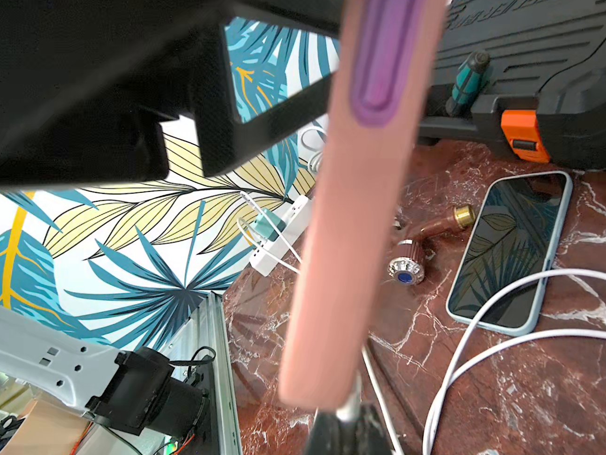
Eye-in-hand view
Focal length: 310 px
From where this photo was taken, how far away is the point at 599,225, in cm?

22.0 cm.

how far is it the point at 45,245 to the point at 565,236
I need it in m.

0.810 m.

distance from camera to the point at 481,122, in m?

0.306 m.

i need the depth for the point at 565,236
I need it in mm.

235 mm.

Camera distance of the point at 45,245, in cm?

65.7 cm.

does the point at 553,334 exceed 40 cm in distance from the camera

No.

